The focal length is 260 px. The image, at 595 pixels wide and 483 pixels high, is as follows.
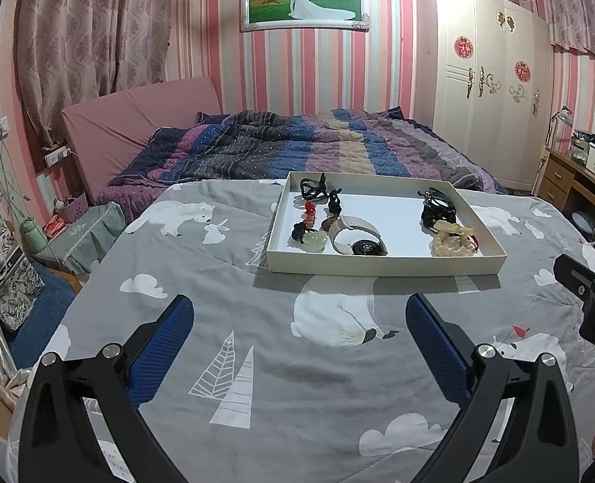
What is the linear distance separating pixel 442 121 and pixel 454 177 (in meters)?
1.365

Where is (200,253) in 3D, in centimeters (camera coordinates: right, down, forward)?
(-13.6, 1.8, 34.6)

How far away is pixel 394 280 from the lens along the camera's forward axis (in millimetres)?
304

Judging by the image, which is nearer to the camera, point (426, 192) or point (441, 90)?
point (426, 192)

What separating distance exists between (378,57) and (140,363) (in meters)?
3.017

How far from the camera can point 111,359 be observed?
2.34 inches

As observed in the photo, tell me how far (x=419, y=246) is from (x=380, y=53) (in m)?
2.747

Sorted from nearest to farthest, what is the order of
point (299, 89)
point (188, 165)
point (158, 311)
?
point (158, 311) < point (188, 165) < point (299, 89)

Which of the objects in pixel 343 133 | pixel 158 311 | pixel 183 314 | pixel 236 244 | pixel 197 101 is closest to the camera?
pixel 183 314

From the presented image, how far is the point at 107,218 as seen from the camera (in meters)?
1.028

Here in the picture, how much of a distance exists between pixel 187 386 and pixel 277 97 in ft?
9.592

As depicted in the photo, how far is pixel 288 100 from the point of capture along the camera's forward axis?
8.404 ft

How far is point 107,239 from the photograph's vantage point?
1.023 metres

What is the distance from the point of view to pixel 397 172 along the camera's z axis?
1.089 metres

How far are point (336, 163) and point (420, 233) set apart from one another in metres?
0.896

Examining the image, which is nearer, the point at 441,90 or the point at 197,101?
the point at 441,90

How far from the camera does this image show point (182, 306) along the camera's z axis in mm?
104

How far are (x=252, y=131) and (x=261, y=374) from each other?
1690mm

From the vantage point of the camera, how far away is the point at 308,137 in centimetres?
154.2

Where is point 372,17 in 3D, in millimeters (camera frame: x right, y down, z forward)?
(789, -2317, 1859)

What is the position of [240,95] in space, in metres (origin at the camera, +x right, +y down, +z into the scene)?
(-0.653, -1.648, 2.559)

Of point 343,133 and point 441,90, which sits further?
point 441,90

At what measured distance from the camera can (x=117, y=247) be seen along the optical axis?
351 mm
